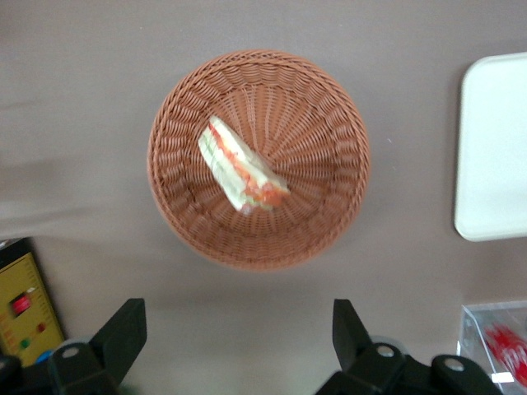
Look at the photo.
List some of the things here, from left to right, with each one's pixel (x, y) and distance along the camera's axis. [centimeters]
yellow control box: [30, 327], 47.9 cm
wrapped sandwich: [246, 181], 35.6 cm
brown wicker basket: [294, 114], 44.7 cm
clear plastic box: [474, 318], 53.3 cm
white plastic tray: [491, 202], 48.9 cm
red wrapped item: [510, 349], 46.6 cm

